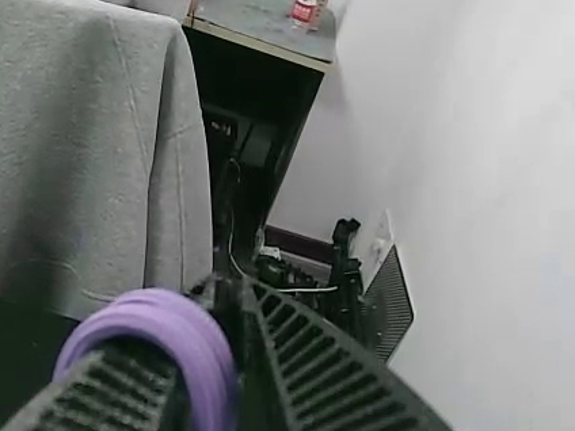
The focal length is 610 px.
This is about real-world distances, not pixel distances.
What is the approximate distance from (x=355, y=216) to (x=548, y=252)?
43.10 inches

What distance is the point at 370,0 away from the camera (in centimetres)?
168.4

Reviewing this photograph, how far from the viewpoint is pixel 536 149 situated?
1025 mm

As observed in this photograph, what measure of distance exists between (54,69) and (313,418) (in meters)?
0.554

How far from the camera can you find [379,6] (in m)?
1.679

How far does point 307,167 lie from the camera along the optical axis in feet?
6.363

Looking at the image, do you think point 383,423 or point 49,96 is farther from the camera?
point 49,96

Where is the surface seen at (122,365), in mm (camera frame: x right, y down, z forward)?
(-27, 24, 102)

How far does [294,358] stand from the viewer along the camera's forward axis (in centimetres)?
10.3

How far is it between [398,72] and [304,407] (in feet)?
5.626

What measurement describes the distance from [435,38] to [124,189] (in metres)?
1.246

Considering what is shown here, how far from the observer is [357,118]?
1.827 metres

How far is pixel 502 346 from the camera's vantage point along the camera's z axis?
97.4 centimetres

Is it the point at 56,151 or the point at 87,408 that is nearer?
the point at 87,408

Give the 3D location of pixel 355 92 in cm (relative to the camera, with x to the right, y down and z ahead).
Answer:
(20.3, -36.5, 179.6)

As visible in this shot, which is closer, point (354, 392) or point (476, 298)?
point (354, 392)

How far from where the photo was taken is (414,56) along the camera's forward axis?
5.530 ft
